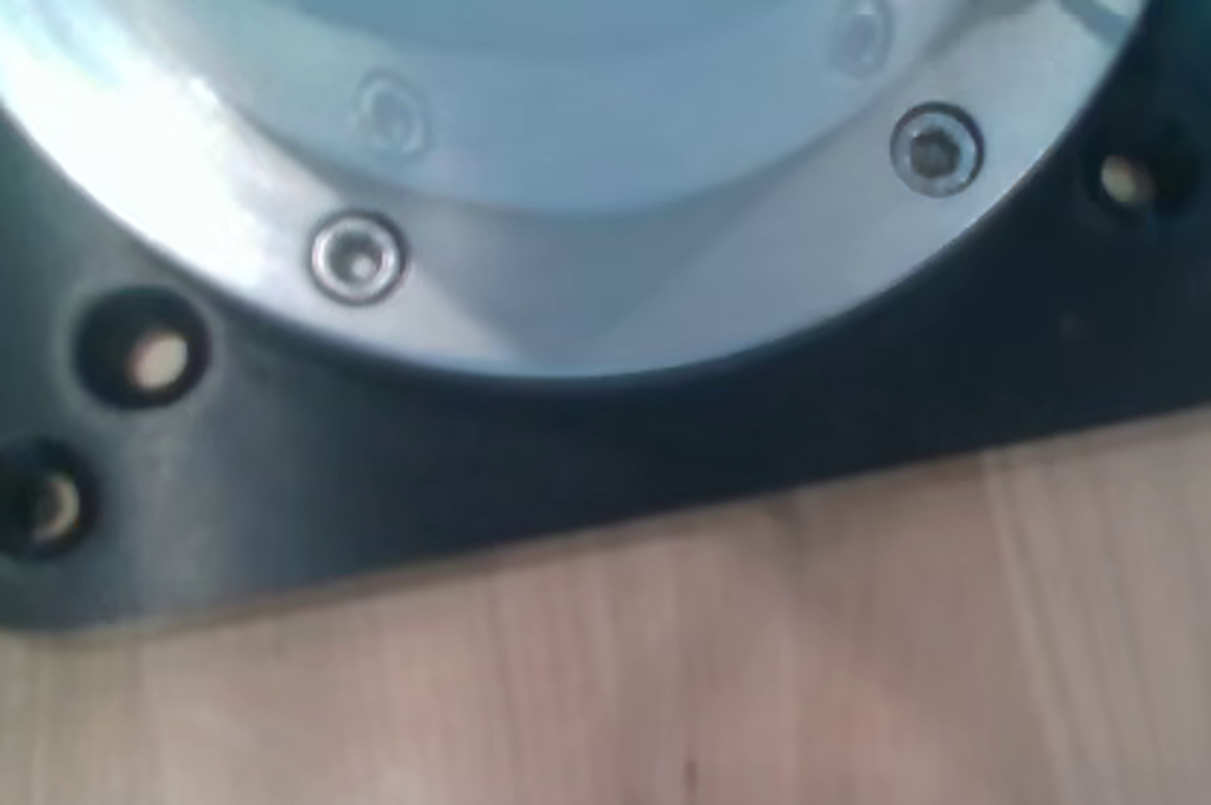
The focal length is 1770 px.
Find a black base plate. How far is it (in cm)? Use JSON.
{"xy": [310, 462], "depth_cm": 16.9}
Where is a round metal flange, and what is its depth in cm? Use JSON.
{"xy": [660, 208], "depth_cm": 13.1}
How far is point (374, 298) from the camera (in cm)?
15.6
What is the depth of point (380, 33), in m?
0.099
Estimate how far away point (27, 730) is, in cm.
17.0
